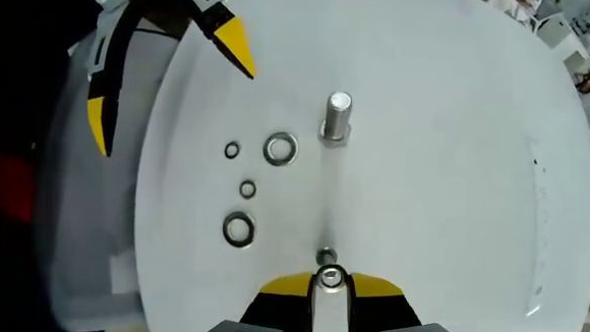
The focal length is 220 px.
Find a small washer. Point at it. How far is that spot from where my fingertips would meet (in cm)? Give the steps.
Where the fingertips would meet: at (329, 278), depth ≈ 12.5 cm
Small washer: at (280, 136), depth ≈ 21.3 cm
Ahead = object depth - fingertip depth = 21.3 - 12.5 = 8.8 cm
Right of the fingertips ≈ -4.7 cm
Down from the fingertips ≈ -10.5 cm
Total distance = √(ahead² + right² + down²) = √(8.8² + (-4.7)² + (-10.5)²) = 14.5 cm
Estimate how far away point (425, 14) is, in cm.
26.5
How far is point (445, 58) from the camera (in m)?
0.24
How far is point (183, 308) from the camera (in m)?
0.18
